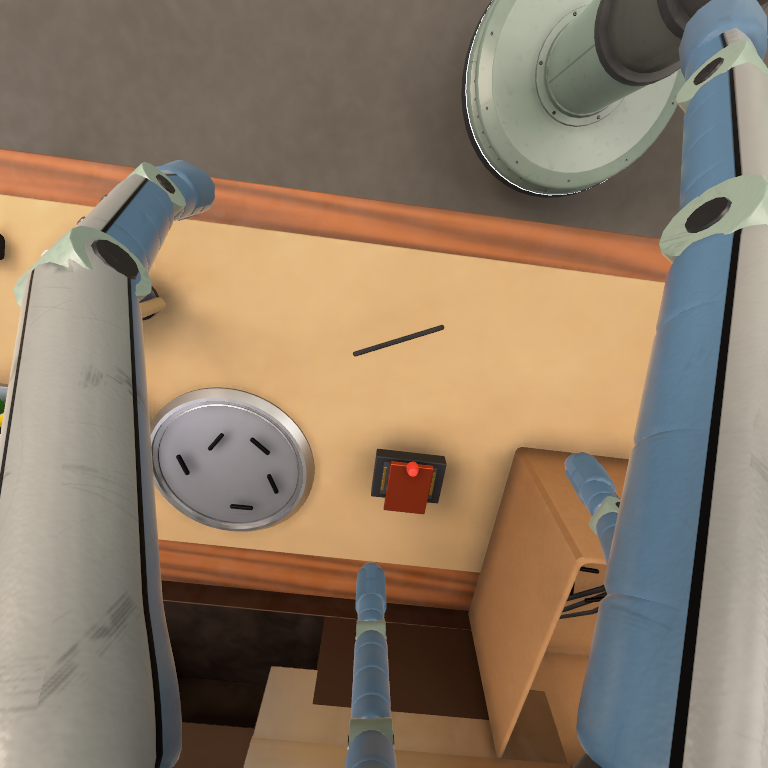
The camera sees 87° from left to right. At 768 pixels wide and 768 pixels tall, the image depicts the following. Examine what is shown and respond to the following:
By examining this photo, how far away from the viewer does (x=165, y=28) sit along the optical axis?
100.3cm

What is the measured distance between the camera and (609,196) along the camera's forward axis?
1135 millimetres

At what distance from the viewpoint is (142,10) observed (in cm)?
99.0

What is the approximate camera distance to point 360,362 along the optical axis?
56.3 centimetres

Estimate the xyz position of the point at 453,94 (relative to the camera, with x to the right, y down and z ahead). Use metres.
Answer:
(0.180, -0.749, 1.048)

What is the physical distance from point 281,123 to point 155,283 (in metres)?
0.789

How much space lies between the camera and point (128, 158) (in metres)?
1.113

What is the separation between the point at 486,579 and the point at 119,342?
0.729m

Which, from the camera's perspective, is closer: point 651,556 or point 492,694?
point 651,556

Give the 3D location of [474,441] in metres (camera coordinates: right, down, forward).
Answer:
(0.136, 0.086, 0.609)

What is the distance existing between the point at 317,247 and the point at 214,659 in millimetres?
764

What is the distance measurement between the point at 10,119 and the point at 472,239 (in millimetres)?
1353

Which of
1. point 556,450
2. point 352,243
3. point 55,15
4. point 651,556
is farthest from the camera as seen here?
point 55,15

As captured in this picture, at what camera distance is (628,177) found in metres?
1.117

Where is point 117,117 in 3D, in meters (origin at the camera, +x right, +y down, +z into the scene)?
(-0.708, -0.708, 1.076)

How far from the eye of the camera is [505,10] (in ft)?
2.537

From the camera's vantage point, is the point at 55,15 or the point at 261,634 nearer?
the point at 261,634

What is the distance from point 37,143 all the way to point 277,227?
110.7 centimetres

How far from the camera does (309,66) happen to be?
40.52 inches

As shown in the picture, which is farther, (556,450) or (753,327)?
(556,450)

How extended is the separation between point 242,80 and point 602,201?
3.344 feet

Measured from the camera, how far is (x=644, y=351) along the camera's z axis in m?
0.552

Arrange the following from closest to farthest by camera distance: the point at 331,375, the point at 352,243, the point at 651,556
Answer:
the point at 651,556 < the point at 352,243 < the point at 331,375
